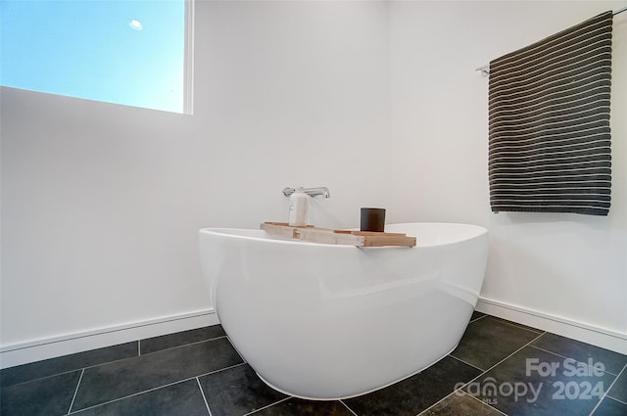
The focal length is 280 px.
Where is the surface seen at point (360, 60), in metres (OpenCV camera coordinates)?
(0.37, -1.18, 2.19)

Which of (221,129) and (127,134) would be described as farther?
(221,129)

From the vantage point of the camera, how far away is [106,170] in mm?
1289

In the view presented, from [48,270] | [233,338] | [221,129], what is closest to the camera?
[233,338]

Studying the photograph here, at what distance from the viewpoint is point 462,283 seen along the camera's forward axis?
3.65 ft

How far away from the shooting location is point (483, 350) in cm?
124

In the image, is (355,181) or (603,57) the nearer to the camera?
(603,57)

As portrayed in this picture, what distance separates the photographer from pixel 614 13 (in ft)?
3.86

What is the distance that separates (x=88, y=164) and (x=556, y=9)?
2422mm

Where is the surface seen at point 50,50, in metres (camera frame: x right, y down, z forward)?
(-1.22, -0.73, 1.28)

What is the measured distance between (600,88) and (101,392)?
2306 mm

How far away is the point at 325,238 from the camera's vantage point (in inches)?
38.7

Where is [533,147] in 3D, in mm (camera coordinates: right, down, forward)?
(1122, -310, 1403)

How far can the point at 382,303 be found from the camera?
0.86 metres

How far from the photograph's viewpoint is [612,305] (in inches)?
48.9

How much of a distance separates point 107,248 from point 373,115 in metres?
1.98

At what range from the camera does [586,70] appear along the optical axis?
1.24 m

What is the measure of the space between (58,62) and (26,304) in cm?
109

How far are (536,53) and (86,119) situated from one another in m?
2.22

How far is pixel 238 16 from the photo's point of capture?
1.63 m

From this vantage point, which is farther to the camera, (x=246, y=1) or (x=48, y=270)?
(x=246, y=1)

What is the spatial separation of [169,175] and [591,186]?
6.52 ft

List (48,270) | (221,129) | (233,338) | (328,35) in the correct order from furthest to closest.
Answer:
(328,35), (221,129), (48,270), (233,338)
